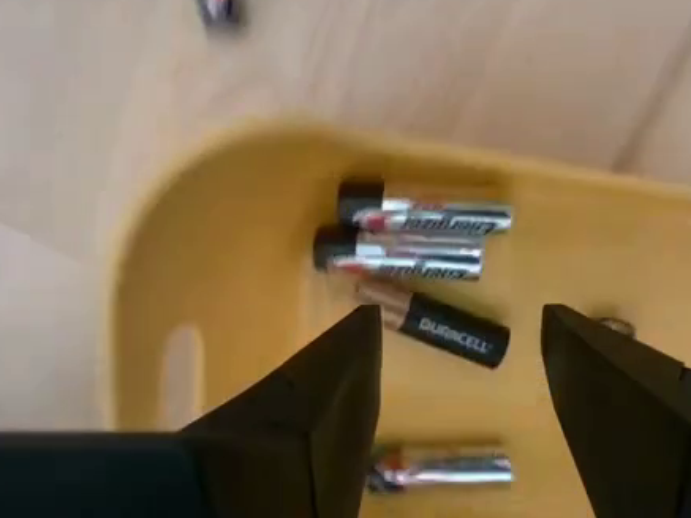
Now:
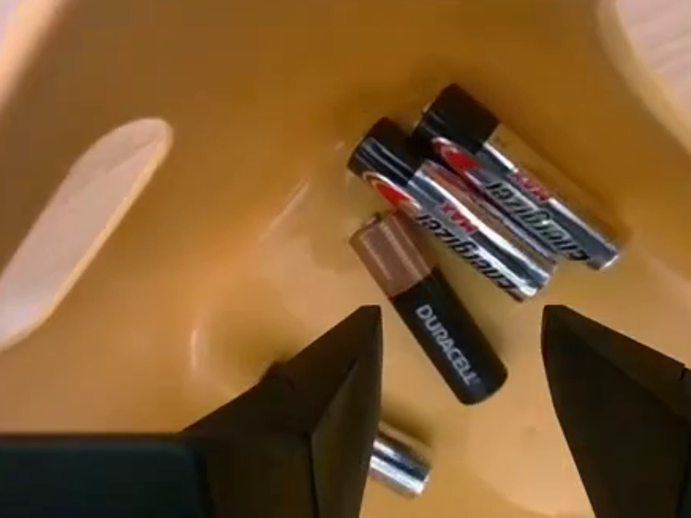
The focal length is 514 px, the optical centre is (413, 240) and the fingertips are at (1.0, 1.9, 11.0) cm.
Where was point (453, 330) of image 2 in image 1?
[451, 323]
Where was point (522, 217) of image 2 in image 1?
[437, 227]
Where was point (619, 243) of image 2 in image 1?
[506, 201]
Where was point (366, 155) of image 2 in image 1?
[321, 255]
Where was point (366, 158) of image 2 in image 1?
[322, 257]
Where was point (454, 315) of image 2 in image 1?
[445, 313]
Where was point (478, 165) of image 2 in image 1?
[388, 215]
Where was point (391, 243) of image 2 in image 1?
[378, 298]
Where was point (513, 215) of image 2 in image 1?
[431, 231]
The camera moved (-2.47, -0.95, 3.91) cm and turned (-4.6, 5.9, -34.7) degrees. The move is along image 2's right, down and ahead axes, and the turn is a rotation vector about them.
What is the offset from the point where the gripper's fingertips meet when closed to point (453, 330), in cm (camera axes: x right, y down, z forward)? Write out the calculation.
In image 1: (451, 323)
Lens distortion: small
Corrected for the turn = (451, 323) rotated by (4.6, -5.9, 34.7) degrees = (360, 275)
Shift in x = 360 - 453 = -93 px
Pixels from centre = 360 - 413 = -53 px
Depth = (focal length * move right - pixels from centre * move ahead) / shift = (514 * (-2.47) - (-53) * 3.91) / (-93) = (-1269.58 - (-207.23)) / (-93) = -1062.35 / (-93) = 11.4 cm
Right of the camera = (x - centre x) * depth / focal length = (453 - 413) * 11.4 / 514 = 0.9 cm
Down from the camera = (y - centre y) * depth / focal length = (330 - 240) * 11.4 / 514 = 2.0 cm
From the fingertips = (right, down, depth) - fingertips = (0.9, 2.0, 11.4) - (1.0, 1.9, 11.0) = (-0.1, 0.1, 0.4) cm
Between the fingers? yes
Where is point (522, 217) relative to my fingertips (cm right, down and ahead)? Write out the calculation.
In image 1: (437, 227)
Lens distortion: small
Corrected for the turn = (437, 227) rotated by (4.6, -5.9, 34.7) degrees = (402, 188)
Shift in x = 402 - 522 = -120 px
Pixels from centre = 402 - 413 = -11 px
Depth = (focal length * move right - pixels from centre * move ahead) / shift = (514 * (-2.47) - (-11) * 3.91) / (-120) = (-1269.58 - (-43.01)) / (-120) = -1226.57 / (-120) = 10.2 cm
Right of the camera = (x - centre x) * depth / focal length = (522 - 413) * 10.2 / 514 = 2.2 cm
Down from the camera = (y - centre y) * depth / focal length = (217 - 240) * 10.2 / 514 = -0.5 cm
From the fingertips = (right, down, depth) - fingertips = (2.2, -0.5, 10.2) - (1.0, 1.9, 11.0) = (1.2, -2.4, -0.8) cm
Between the fingers? no
